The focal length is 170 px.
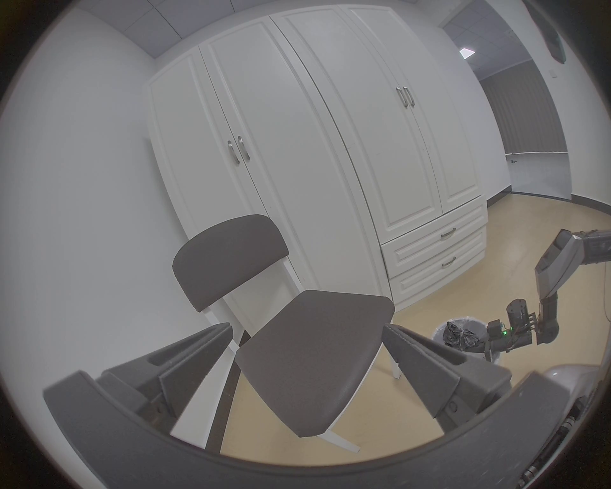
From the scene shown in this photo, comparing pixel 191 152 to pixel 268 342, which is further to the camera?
pixel 191 152

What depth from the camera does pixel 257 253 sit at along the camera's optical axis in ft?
1.822

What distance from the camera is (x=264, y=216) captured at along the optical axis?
0.609 m

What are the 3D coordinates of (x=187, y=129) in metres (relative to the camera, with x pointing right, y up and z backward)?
(-0.518, 0.510, -0.539)

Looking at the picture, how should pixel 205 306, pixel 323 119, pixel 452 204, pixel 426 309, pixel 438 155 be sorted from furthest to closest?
1. pixel 426 309
2. pixel 452 204
3. pixel 438 155
4. pixel 323 119
5. pixel 205 306

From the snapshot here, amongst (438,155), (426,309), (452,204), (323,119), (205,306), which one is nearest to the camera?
(205,306)

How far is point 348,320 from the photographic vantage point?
0.405 meters

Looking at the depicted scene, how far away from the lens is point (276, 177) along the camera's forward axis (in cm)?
62.2

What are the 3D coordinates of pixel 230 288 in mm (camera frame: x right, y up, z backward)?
(-230, -134, -477)

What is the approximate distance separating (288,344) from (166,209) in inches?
41.35

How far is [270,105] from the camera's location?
53.9 cm

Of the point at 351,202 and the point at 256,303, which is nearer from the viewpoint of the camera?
the point at 351,202

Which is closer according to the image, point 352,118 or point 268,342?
point 268,342

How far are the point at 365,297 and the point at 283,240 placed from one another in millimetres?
359

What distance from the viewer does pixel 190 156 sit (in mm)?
574

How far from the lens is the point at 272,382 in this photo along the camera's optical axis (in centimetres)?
30.1

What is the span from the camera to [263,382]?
1.008 ft

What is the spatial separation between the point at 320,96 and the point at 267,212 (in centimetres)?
53.6

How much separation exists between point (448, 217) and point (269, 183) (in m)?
0.890

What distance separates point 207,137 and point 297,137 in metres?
0.385

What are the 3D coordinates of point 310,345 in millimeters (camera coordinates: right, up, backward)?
(12, -251, -373)

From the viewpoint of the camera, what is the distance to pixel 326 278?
74.9 cm

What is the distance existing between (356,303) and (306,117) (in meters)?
0.702
